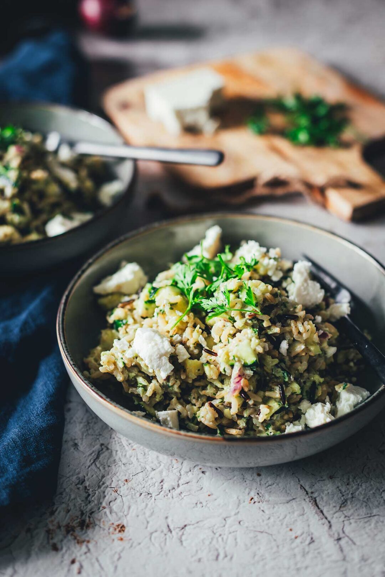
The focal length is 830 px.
- Measured from the camera, is the block of feta cheese at [186, 101] farther than the fresh parsley sprig? Reply YES or NO.
- YES
- Judge whether the surface at [327, 352] lies more than 100 cm away from the camera. Reply YES or NO.
- NO
- Tell me how far into the scene the green herb garnish at [302, 119] sits, measured from the camera. [cm]
- The depth is 71.7 cm.
- how far is it the fork handle at [152, 153] to the fresh parsley sprig at [212, 283]
[cm]
- Around 15.8 cm, point to point.
- The surface at [280, 115]: how much farther than the surface at [50, 417], in cm?
- Just about 24.4 cm.
- what depth is the fork handle at [152, 153] at
[cm]
- It's about 61.8 cm away.
- The surface at [253, 124] — depth, in cm?
- The camera is 72.1 cm from the surface at [253, 124].
